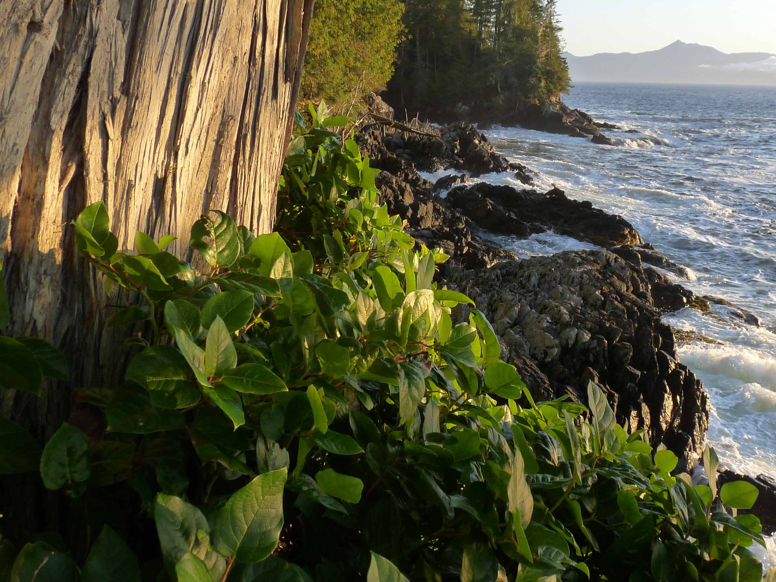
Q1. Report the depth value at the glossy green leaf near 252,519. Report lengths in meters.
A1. 0.545 m

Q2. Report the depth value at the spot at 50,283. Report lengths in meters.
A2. 0.631 m

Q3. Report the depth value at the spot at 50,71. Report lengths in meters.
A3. 0.631 m

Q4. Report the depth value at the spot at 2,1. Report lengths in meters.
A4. 0.610 m

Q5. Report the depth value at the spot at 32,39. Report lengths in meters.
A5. 0.620 m

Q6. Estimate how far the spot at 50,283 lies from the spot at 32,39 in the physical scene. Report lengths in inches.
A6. 8.1 in

